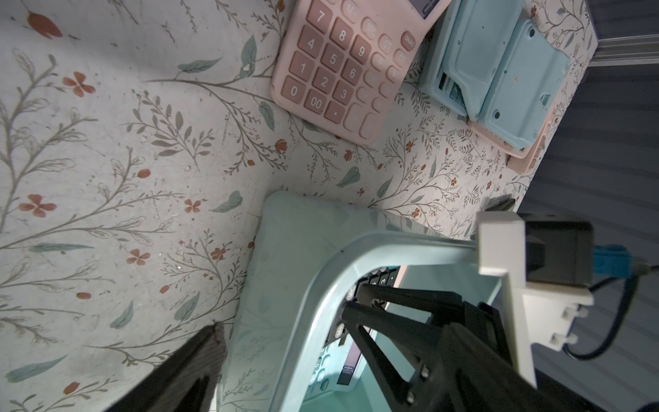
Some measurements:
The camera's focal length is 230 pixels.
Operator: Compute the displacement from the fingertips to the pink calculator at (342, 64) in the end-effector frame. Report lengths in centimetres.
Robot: Right: 1.1 cm, up: 10.0 cm and forward: 16.0 cm
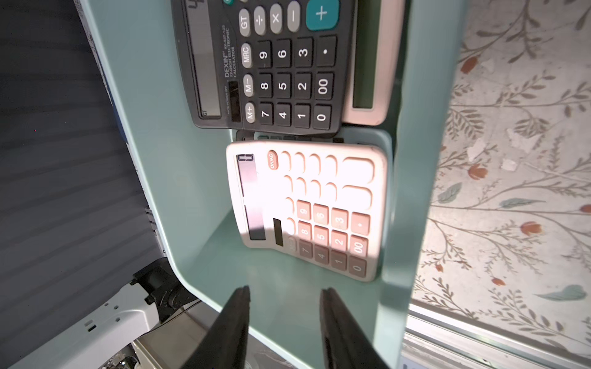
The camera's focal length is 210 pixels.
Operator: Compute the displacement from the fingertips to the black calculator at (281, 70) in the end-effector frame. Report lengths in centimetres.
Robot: Left: 0.6 cm, up: 8.8 cm and forward: 12.5 cm
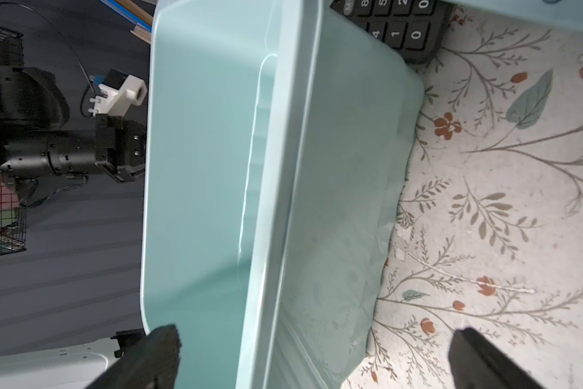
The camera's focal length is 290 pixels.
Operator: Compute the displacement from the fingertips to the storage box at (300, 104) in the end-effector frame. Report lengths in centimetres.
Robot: Left: 0.8 cm, up: 6.1 cm and forward: 5.1 cm
